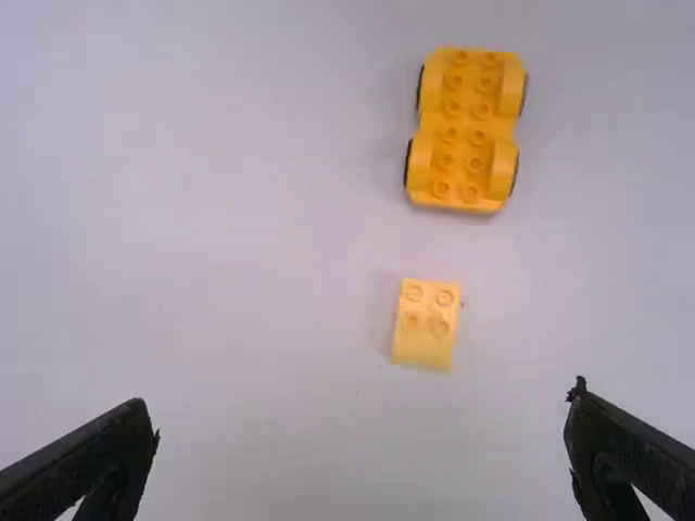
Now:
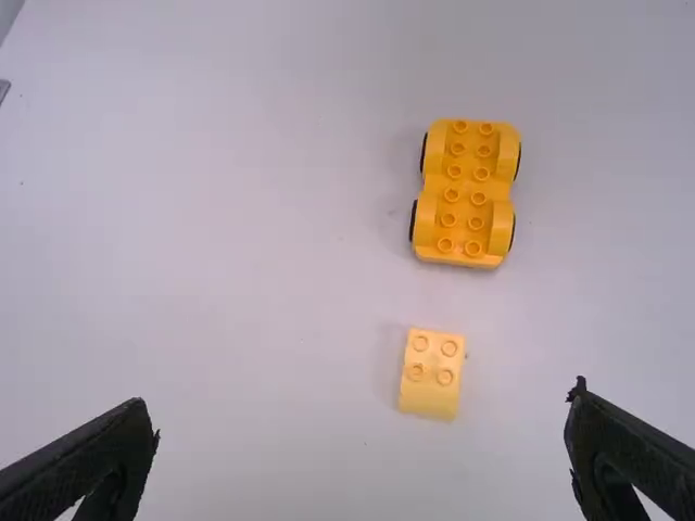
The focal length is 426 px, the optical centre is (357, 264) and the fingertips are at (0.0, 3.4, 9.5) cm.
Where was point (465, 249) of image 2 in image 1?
[463, 193]
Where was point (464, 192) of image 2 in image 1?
[463, 131]
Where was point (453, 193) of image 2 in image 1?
[451, 132]
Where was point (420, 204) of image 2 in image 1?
[416, 145]
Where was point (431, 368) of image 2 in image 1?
[426, 319]
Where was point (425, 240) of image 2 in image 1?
[420, 184]
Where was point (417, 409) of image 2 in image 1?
[411, 360]
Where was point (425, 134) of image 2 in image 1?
[421, 66]
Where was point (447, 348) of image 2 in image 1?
[443, 298]
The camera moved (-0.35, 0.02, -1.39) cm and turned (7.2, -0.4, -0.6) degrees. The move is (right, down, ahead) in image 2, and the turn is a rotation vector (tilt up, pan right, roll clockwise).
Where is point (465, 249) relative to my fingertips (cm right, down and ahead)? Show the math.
In image 1: (463, 193)
Lens distortion: small
Without the rotation = (463, 193) rotated by (-7.2, 0.4, 0.6) degrees = (465, 248)
Parallax in y = 248 - 249 = -1 px, too small to triangulate
Estimated depth ≈ 24.4 cm
Right of the camera = (x - centre x) * depth / focal length = (465 - 357) * 24.4 / 426 = 6.2 cm
Down from the camera = (y - centre y) * depth / focal length = (249 - 264) * 24.4 / 426 = -0.9 cm
Offset = (right, down, depth) - fingertips = (6.2, -0.9, 24.4) - (0.0, 3.4, 9.5) = (6.2, -4.3, 14.9) cm
Between the fingers? no
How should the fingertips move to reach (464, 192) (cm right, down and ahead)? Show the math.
In image 1: (463, 131)
Lens distortion: small
Without the rotation = (463, 131) rotated by (-7.2, 0.4, 0.6) degrees = (464, 189)
Parallax in y = 189 - 192 = -3 px, too small to triangulate
Estimated depth ≈ 25.8 cm
Right of the camera = (x - centre x) * depth / focal length = (464 - 357) * 25.8 / 426 = 6.5 cm
Down from the camera = (y - centre y) * depth / focal length = (192 - 264) * 25.8 / 426 = -4.4 cm
Offset = (right, down, depth) - fingertips = (6.5, -4.4, 25.8) - (0.0, 3.4, 9.5) = (6.5, -7.8, 16.3) cm
Between the fingers? no
